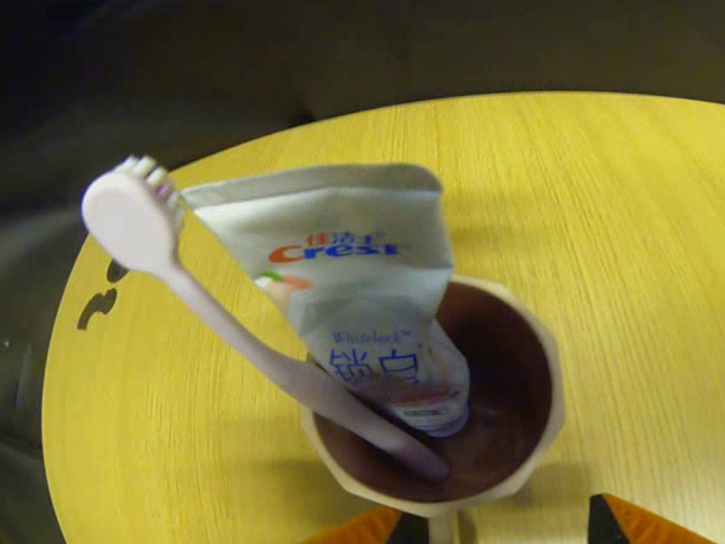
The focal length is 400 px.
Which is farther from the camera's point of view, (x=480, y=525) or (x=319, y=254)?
(x=480, y=525)

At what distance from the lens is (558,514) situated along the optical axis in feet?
0.433

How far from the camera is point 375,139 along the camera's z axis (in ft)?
1.125

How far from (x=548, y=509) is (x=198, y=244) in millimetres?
342

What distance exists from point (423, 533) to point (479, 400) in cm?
8.3

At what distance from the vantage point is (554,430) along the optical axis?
8.3 centimetres

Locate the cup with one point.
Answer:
[531,457]

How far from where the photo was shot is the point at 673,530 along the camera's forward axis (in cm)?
6.3

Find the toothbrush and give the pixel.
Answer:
[216,321]

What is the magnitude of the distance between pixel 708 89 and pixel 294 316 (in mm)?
464

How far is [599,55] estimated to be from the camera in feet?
0.848

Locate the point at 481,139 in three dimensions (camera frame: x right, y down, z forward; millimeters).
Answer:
(90, -130, 303)

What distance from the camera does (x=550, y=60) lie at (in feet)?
0.915

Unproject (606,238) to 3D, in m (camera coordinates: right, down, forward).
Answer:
(0.151, -0.029, 0.211)

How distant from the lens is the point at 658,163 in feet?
0.786

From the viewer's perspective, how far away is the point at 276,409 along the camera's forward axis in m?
0.216

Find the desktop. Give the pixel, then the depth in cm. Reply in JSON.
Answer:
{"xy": [660, 250], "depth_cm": 19.4}

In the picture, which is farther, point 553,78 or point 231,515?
point 553,78

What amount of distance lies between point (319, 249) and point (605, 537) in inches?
5.20

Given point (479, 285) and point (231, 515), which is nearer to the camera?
point (479, 285)
